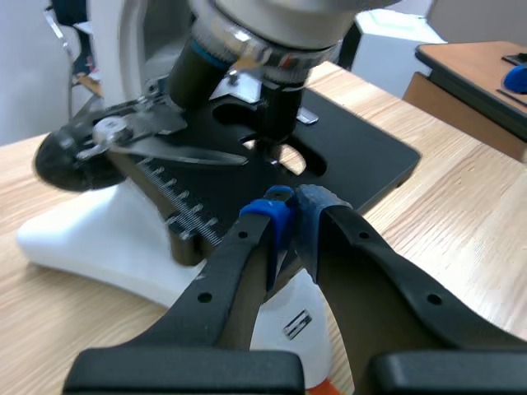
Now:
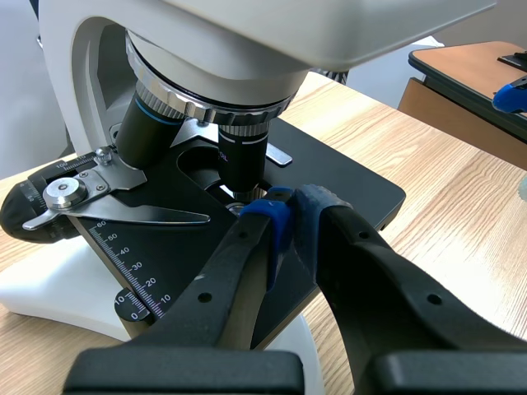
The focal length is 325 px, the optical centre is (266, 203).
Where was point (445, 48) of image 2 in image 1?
[450, 44]
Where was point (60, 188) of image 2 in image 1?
[109, 125]
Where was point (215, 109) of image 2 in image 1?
[270, 50]
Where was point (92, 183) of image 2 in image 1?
[137, 125]
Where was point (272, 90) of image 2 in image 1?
[322, 37]
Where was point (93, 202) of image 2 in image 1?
[138, 141]
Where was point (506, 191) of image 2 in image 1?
[503, 182]
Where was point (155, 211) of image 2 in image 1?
[196, 152]
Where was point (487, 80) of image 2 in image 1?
[489, 76]
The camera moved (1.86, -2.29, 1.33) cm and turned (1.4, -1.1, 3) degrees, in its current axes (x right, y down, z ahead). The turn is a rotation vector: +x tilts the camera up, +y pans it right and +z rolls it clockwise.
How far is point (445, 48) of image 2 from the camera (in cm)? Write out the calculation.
Match in image 1: (450, 44)
Lens distortion: small
Without the rotation = (450, 44) rotated by (-1.4, 1.1, -3) degrees = (448, 43)
Parallax in y = 43 - 48 = -5 px, too small to triangulate
Depth ~ 94.8 cm
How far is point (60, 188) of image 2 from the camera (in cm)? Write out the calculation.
Match in image 1: (109, 125)
Lens distortion: small
Without the rotation = (109, 125) rotated by (-1.4, 1.1, -3) degrees = (114, 142)
Parallax in x = 114 - 60 = 54 px
Pixels from centre = 114 - 266 = -152 px
Depth = (focal length * move right - pixels from centre * move ahead) / parallax = (325 * 1.86 - (-152) * 1.33) / 54 = (604.5 - (-202.16)) / 54 = 806.66 / 54 = 14.9 cm
